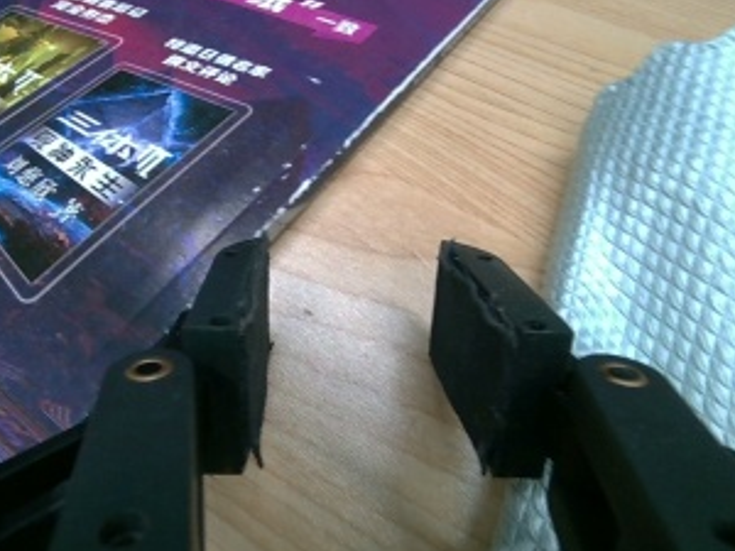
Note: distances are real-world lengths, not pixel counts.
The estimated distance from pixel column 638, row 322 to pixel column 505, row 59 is 9 centimeters.
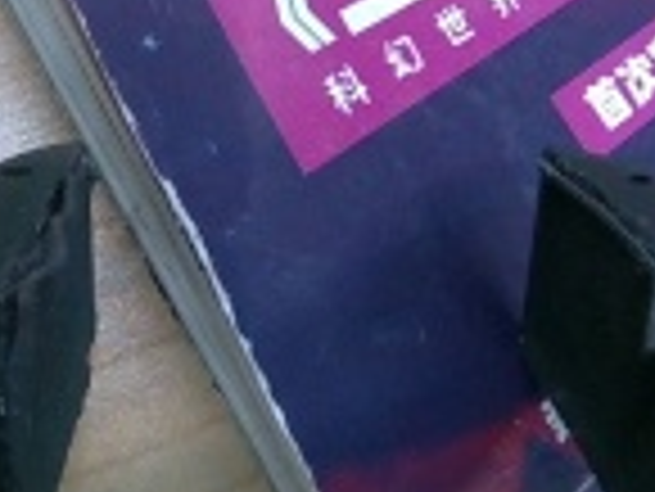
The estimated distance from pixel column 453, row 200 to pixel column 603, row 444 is 3 centimeters.
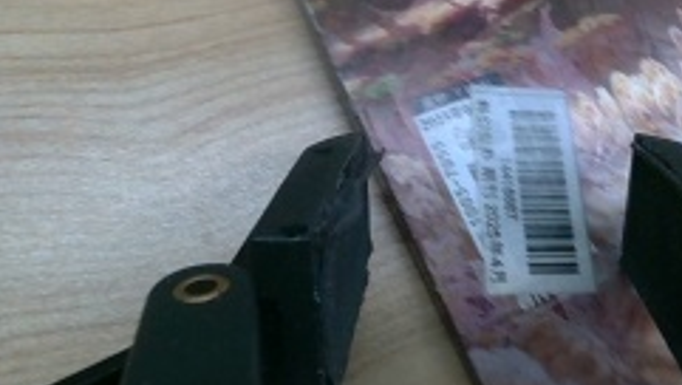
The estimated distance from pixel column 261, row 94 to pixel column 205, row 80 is 1 centimeter.
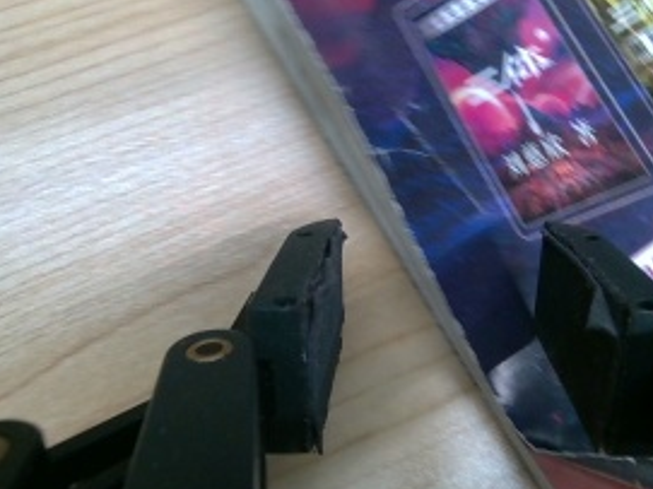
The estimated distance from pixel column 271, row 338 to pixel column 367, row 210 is 5 centimeters.
